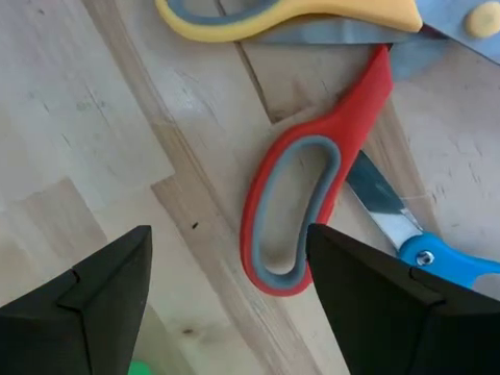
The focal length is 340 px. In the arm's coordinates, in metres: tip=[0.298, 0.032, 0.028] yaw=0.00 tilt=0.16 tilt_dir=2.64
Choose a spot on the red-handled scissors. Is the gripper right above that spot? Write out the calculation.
Red-handled scissors: pixel (311, 198)
Spot straight below the gripper: (240, 212)
Error right in the picture ≈ 0.028 m
Error up in the picture ≈ 0.006 m
Picture right, in the arm's axes = (cos(yaw), sin(yaw)) = (cos(0.00), sin(0.00)) = (1.000, 0.000)
Picture up, in the arm's axes = (-sin(yaw), cos(yaw)) = (0.000, 1.000)
Move = error right · picture right + error up · picture up = 0.028 · (1.000, 0.000) + 0.006 · (0.000, 1.000) = (0.028, 0.006) m
Goal = tip + move = (0.298, 0.032) + (0.028, 0.006) = (0.326, 0.038) m
Length of the move = √(0.028² + 0.006²) = 0.029 m
Lined up (within 0.02 m)? 0.029 ≥ 0.02, so no
